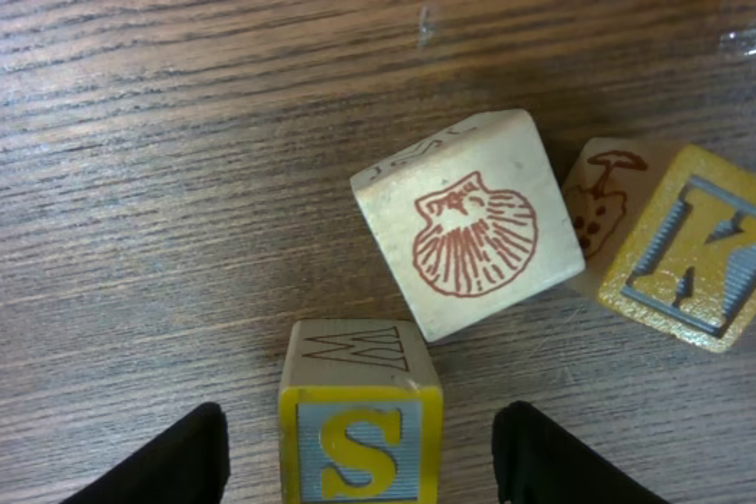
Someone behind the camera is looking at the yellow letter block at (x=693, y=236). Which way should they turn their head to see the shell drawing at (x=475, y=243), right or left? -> left
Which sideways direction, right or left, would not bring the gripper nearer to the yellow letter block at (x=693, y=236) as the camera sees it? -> left
